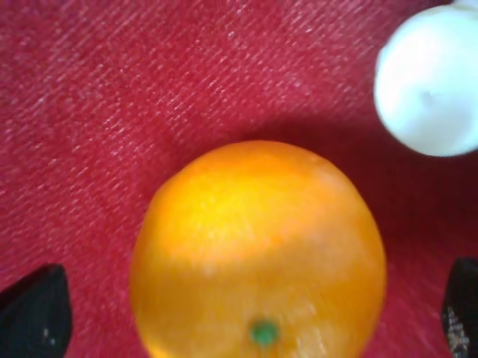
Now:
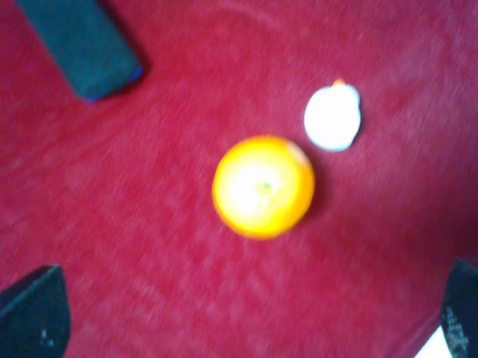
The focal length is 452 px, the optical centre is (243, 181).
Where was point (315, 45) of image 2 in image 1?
out of view
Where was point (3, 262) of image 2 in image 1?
out of view
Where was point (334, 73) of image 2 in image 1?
out of view
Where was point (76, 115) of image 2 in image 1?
out of view
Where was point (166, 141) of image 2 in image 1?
[27, 106]
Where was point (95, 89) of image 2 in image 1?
out of view
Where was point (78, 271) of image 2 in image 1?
out of view
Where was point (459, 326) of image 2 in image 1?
on the gripper
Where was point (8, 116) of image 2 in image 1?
out of view
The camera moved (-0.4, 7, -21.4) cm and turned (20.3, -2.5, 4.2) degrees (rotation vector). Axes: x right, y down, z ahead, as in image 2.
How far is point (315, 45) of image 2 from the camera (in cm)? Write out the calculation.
In image 1: out of view, so can't triangulate
Depth ≈ 38.3 cm
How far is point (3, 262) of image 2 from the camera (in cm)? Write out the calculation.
In image 1: out of view, so can't triangulate
Depth ≈ 36.0 cm
